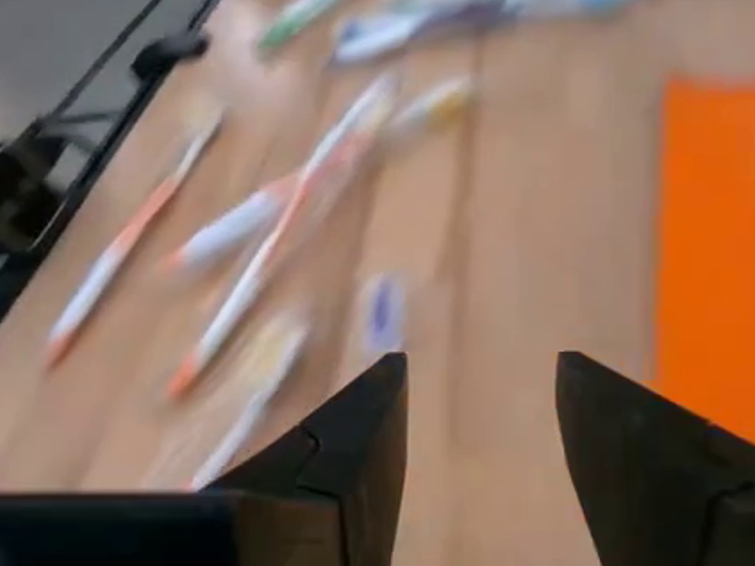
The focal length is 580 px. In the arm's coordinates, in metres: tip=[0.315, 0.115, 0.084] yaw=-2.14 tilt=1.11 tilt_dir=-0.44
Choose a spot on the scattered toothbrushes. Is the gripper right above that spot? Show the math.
Scattered toothbrushes: at (281, 240)
Going straight down, the gripper lands at: (533, 528)
Offset right in the picture ≈ -0.101 m
Offset up in the picture ≈ 0.137 m
Picture right, in the arm's axes = (cos(yaw), sin(yaw)) = (cos(-2.14), sin(-2.14)) = (-0.539, -0.842)
Picture up, in the arm's axes = (-sin(yaw), cos(yaw)) = (0.842, -0.539)
Move = offset right * picture right + offset up * picture up = -0.101 * (-0.539, -0.842) + 0.137 * (0.842, -0.539) = (0.170, 0.011) m
Target = tip + move = (0.315, 0.115) + (0.170, 0.011) = (0.485, 0.126) m
Length of the move = sqrt(0.170^2 + 0.011^2) = 0.170 m
Lined up (within 0.02 m)? 0.170 >= 0.02, so no
